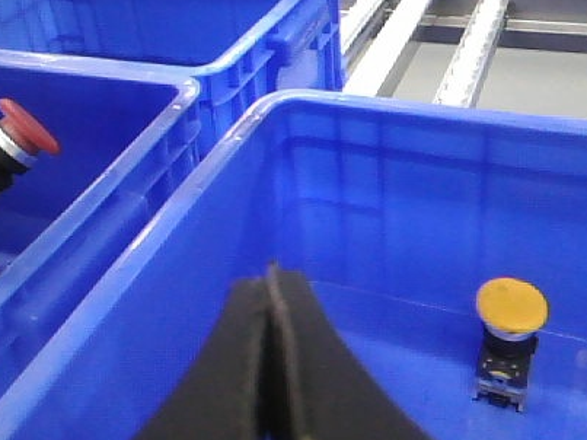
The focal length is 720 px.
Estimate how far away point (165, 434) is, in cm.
7.2
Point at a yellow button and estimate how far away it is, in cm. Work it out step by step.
Location: (510, 303)
Endpoints: (477, 305), (546, 305)
Span in the image = 546 - 477 = 69 px
Actual span ≈ 3.7 cm
Depth = focal length * actual span / span in the image = 720 * 3.7 / 69 = 38.6 cm
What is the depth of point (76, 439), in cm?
30.5
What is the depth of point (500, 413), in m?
0.436
